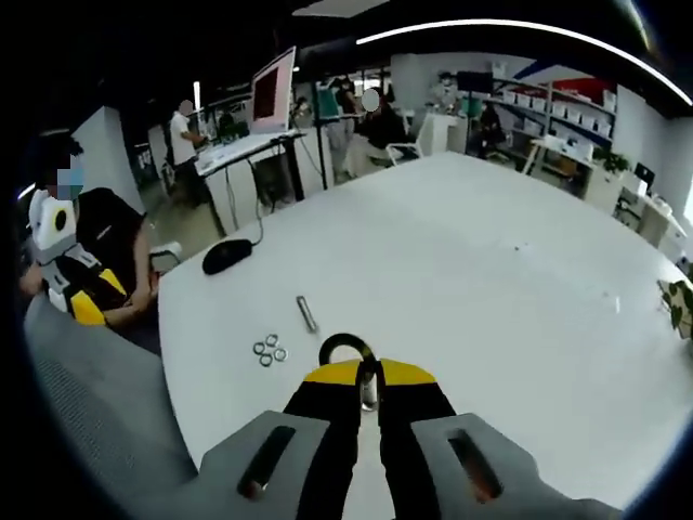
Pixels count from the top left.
Estimate the distance from the camera to point (x=463, y=325). Use a full sentence. Answer: The depth of point (x=463, y=325) is 0.9 feet.
Work out how far point (x=341, y=174) is from the camera's viewpoint. Use a full sentence. Answer: From the viewpoint of this photo, point (x=341, y=174) is 8.5 feet away.
Point (x=470, y=135) or point (x=183, y=341): which one is nearer the camera? Use a full sentence. Answer: Looking at point (x=470, y=135) and point (x=183, y=341), the camera sits closer to point (x=183, y=341).
Compute the norm of the vector from point (x=341, y=174) to point (x=183, y=341). Use a full sentence. Answer: Point (x=183, y=341) lies at a distance from point (x=341, y=174) of about 8.5 feet.
As seen in the photo, which lies farther from the camera: point (x=187, y=203) or point (x=531, y=135)? Use a full sentence. Answer: Out of point (x=187, y=203) and point (x=531, y=135), the one further from the camera is point (x=531, y=135).
Report the depth value at point (x=426, y=74). Use a full sentence. Answer: Relative to the camera, point (x=426, y=74) sits at a depth of 12.4 feet.
Please determine how far apart point (x=463, y=325) and point (x=470, y=135) are. Use a full sentence. Answer: A straight line from point (x=463, y=325) to point (x=470, y=135) would be 13.9 feet long.
